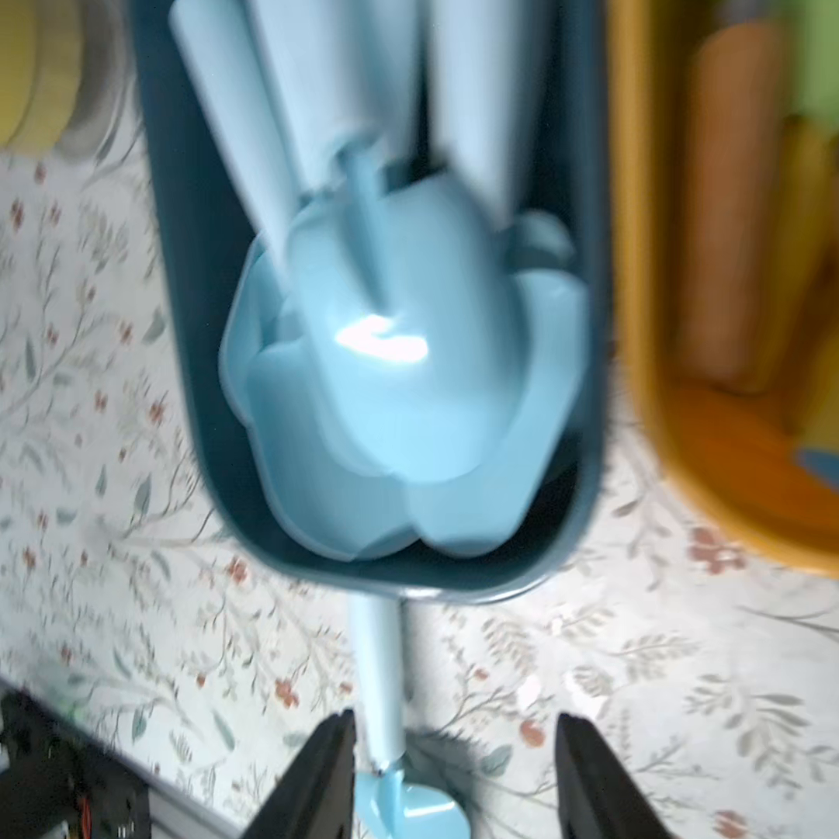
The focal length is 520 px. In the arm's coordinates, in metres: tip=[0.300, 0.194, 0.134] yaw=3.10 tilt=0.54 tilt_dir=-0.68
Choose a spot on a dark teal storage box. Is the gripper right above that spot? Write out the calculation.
Dark teal storage box: pixel (206, 227)
Where the gripper would land: (601, 539)
Offset right in the picture ≈ -0.150 m
Offset up in the picture ≈ 0.114 m
Picture right, in the arm's axes = (cos(yaw), sin(yaw)) = (cos(3.10), sin(3.10)) = (-0.999, 0.042)
Picture up, in the arm's axes = (-sin(yaw), cos(yaw)) = (-0.042, -0.999)
Move = offset right × picture right + offset up × picture up = -0.150 × (-0.999, 0.042) + 0.114 × (-0.042, -0.999) = (0.145, -0.120) m
Target = tip + move = (0.300, 0.194) + (0.145, -0.120) = (0.445, 0.074) m
Length of the move = √(0.145² + (-0.120)²) = 0.188 m
Lined up (within 0.02 m)? 0.188 ≥ 0.02, so no
